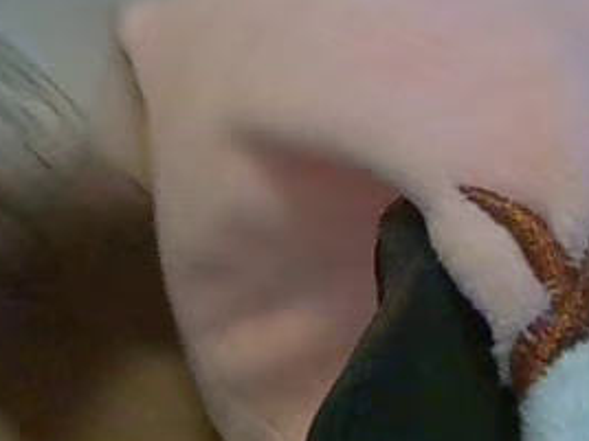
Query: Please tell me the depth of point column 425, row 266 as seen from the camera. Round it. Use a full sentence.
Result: In this image, the depth of point column 425, row 266 is roughly 3in.
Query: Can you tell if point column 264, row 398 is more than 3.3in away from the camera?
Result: yes
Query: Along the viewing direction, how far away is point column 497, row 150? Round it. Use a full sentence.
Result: The photo places point column 497, row 150 at a depth of 3in.
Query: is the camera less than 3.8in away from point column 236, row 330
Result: no
